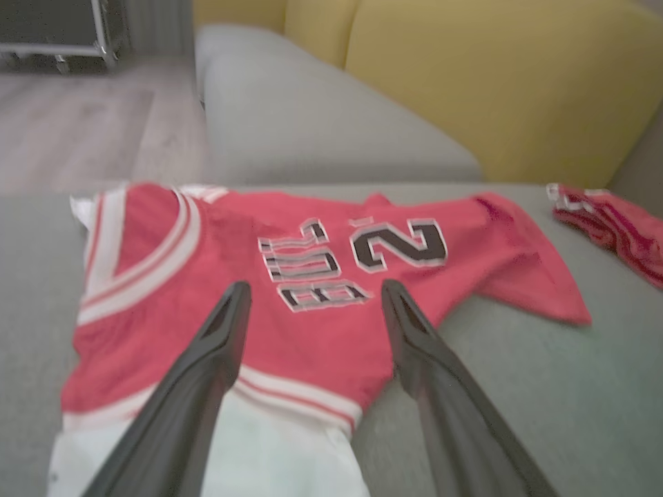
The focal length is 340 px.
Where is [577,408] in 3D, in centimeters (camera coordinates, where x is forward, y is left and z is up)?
(22.2, -16.4, -10.7)

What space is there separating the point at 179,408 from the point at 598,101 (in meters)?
0.876

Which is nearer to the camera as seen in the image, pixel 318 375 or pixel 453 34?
pixel 318 375

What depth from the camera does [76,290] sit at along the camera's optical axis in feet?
0.737

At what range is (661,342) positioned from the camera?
29.4 centimetres

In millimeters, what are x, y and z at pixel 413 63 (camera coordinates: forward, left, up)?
(1082, -254, 580)

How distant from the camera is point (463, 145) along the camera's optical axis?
2.904ft

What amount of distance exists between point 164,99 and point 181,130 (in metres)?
0.512

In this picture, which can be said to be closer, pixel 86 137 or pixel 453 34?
pixel 453 34

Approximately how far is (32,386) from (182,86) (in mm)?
2406

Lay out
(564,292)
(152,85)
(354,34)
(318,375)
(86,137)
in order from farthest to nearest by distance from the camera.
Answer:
(152,85) → (354,34) → (86,137) → (564,292) → (318,375)

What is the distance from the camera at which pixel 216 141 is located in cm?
74.9

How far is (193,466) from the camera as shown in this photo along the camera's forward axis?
0.059 m

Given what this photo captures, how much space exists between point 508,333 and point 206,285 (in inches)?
8.96

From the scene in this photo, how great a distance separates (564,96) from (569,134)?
0.250ft

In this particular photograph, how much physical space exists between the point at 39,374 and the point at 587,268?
18.86 inches

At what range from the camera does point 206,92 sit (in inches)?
47.18

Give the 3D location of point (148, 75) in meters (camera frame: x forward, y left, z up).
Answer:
(2.260, 1.255, 1.188)

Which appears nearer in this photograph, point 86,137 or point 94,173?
point 94,173

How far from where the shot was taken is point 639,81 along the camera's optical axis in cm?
66.6

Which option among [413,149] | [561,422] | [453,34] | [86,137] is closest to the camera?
[561,422]

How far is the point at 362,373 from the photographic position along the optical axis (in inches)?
7.87

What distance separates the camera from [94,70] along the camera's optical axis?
218.4 centimetres
